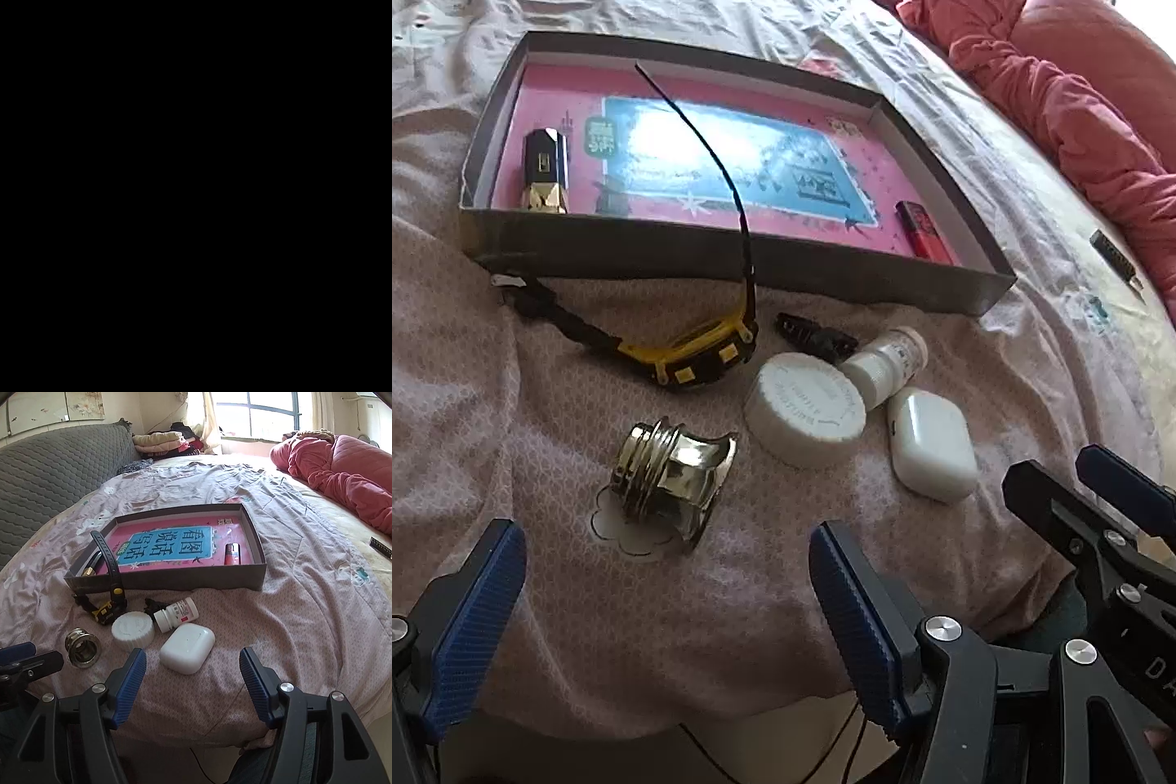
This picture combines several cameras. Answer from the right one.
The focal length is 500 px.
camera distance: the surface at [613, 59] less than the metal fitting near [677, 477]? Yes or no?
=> no
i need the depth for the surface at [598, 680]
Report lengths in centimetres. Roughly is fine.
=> 15 centimetres
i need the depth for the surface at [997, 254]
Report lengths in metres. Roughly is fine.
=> 0.30 metres
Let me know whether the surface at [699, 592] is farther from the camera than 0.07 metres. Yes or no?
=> yes
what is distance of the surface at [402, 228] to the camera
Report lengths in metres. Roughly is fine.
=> 0.16 metres
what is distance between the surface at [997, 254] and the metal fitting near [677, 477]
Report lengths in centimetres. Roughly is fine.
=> 26 centimetres
